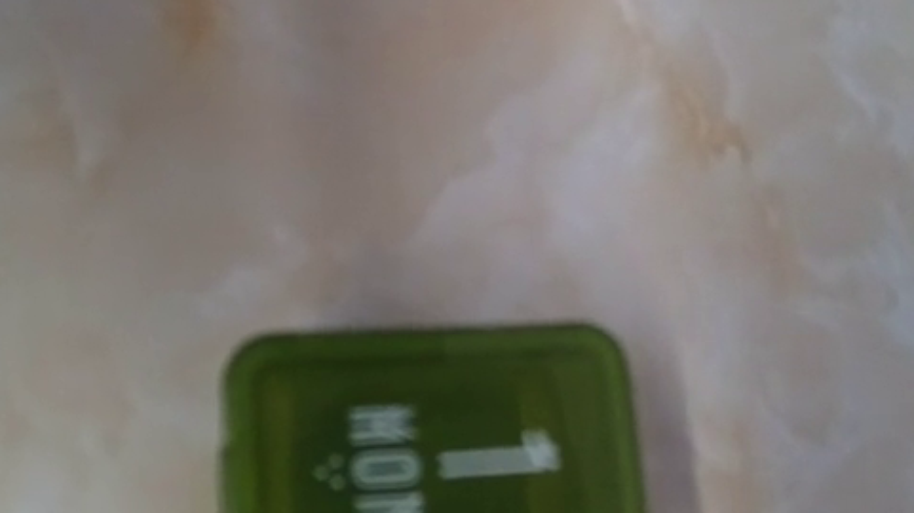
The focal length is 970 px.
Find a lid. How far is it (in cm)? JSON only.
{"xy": [422, 481], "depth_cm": 8.7}
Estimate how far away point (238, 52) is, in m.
0.123
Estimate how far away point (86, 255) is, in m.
0.111
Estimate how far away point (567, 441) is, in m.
0.091
